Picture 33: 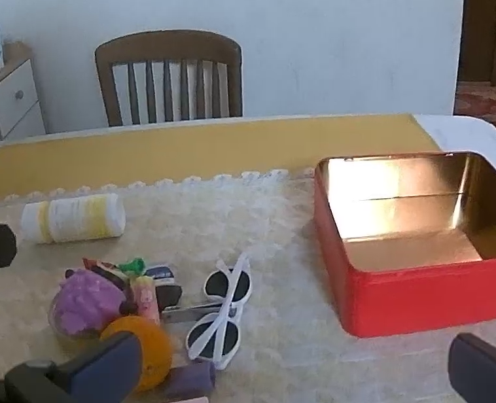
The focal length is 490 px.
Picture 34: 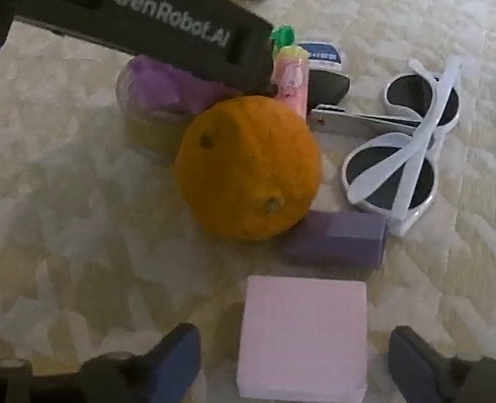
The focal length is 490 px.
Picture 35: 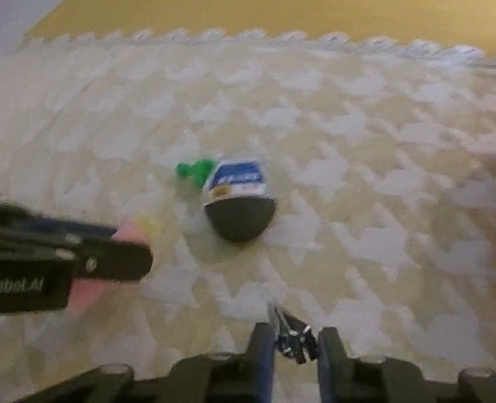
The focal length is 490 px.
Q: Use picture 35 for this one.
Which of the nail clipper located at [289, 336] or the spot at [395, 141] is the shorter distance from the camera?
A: The nail clipper located at [289, 336].
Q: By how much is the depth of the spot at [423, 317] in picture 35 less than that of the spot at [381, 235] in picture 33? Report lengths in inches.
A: 11.0 inches.
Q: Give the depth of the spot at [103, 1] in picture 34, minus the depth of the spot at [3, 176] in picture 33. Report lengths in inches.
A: -22.1 inches.
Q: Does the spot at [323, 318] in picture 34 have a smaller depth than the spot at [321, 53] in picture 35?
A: Yes.
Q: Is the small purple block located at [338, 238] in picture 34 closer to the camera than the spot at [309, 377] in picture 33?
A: Yes.
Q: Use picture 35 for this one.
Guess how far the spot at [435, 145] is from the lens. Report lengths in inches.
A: Approx. 10.7 inches.
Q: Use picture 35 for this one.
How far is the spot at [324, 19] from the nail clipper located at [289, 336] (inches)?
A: Approx. 12.8 inches.
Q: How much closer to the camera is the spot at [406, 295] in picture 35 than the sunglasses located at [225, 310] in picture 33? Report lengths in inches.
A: 6.0 inches.
